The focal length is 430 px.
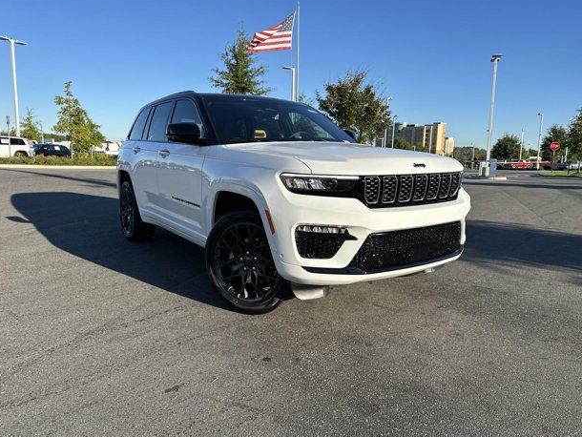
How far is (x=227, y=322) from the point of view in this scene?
3.42m

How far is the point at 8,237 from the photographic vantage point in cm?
645

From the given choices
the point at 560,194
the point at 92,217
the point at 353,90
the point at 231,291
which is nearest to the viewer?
the point at 231,291

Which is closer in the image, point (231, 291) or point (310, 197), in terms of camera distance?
point (310, 197)

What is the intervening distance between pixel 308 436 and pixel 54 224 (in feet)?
21.9

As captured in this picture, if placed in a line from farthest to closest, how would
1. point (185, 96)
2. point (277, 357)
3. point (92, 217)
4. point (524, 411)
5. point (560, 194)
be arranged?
point (560, 194)
point (92, 217)
point (185, 96)
point (277, 357)
point (524, 411)

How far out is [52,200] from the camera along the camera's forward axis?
10166 mm

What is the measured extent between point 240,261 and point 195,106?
1.84m

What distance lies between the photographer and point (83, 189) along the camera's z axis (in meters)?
12.9

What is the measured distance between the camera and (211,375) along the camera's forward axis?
269cm

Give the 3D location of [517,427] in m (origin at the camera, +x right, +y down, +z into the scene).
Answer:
(1.17, 1.08, 2.24)

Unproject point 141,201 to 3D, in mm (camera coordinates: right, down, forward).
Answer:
(-1912, -215, 5554)

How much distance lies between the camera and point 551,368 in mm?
2825

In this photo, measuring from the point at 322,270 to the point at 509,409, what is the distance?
1.34 m

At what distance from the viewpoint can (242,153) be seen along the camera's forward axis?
3510mm

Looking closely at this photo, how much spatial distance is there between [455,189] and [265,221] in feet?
5.82

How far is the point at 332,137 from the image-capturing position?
4690mm

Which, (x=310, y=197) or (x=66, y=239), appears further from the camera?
(x=66, y=239)

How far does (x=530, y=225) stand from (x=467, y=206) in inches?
202

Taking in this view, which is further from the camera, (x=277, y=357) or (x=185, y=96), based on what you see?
(x=185, y=96)

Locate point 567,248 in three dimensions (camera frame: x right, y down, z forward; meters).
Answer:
(3.97, 0.43, 6.21)

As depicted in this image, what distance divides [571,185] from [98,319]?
2078 cm

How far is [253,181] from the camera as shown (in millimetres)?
3209
